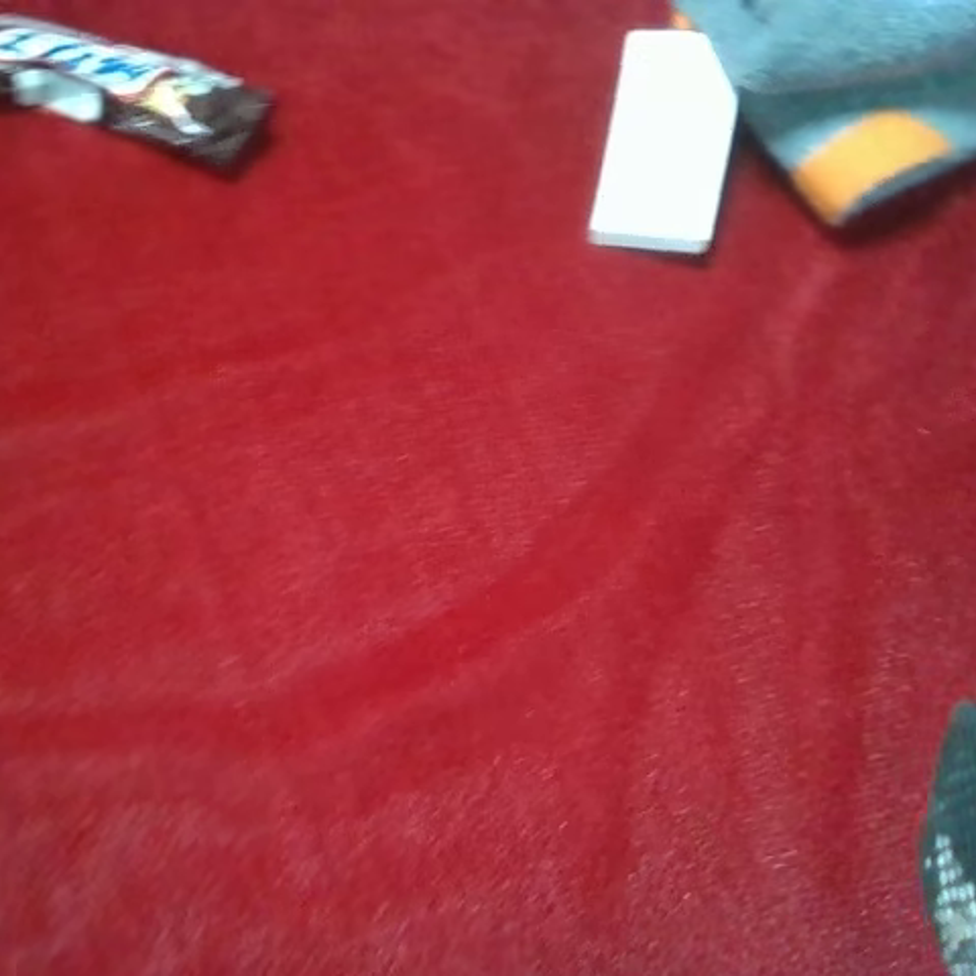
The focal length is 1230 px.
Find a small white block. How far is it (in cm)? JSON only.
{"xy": [676, 96], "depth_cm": 43.7}
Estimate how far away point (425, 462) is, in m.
0.375
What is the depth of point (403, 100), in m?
0.415
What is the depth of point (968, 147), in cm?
44.0
